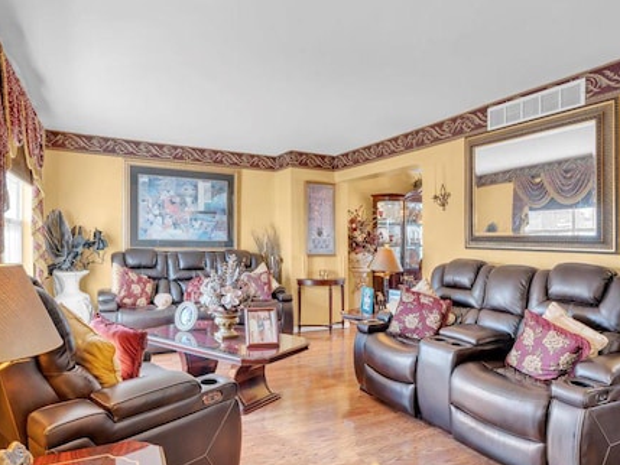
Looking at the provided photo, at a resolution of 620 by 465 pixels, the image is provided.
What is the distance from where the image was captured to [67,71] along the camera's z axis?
3.26 meters

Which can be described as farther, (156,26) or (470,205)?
(470,205)

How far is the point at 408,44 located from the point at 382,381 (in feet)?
8.05

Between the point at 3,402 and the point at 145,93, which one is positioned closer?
the point at 3,402

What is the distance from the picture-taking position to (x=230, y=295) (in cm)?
337

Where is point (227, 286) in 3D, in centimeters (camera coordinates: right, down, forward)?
(-64, 43, 342)

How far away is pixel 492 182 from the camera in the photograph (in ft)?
12.8

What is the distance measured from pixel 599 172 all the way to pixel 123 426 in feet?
10.9

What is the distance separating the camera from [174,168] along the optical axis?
580 centimetres

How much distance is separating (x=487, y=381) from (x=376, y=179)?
4957mm

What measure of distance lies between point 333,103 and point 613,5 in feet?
7.11

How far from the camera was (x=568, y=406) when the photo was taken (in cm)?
213

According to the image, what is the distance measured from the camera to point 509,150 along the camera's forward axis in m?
3.73

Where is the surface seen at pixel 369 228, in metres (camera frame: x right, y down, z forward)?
(0.96, -0.06, 6.99)

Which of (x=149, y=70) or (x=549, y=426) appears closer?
(x=549, y=426)

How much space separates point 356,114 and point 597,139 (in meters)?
2.05

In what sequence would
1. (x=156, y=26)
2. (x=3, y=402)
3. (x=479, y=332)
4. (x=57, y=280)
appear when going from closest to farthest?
1. (x=3, y=402)
2. (x=156, y=26)
3. (x=479, y=332)
4. (x=57, y=280)

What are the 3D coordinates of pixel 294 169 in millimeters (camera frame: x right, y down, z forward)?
(-215, -876, 6071)

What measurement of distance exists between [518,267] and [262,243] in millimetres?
3712

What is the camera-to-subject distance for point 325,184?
6308mm

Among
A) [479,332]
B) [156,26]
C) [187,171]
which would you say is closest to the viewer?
[156,26]

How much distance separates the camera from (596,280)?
276 cm

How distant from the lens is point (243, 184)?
20.6ft
